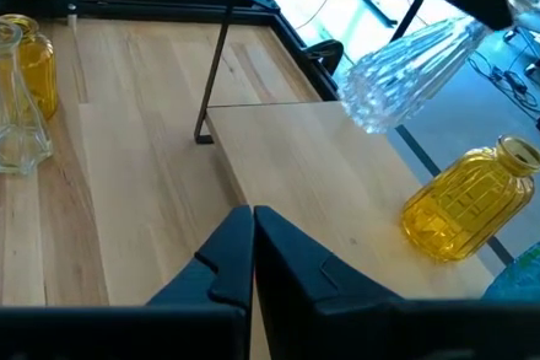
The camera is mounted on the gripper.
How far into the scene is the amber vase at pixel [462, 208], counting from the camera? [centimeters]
31.5
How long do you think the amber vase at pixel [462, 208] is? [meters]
0.115
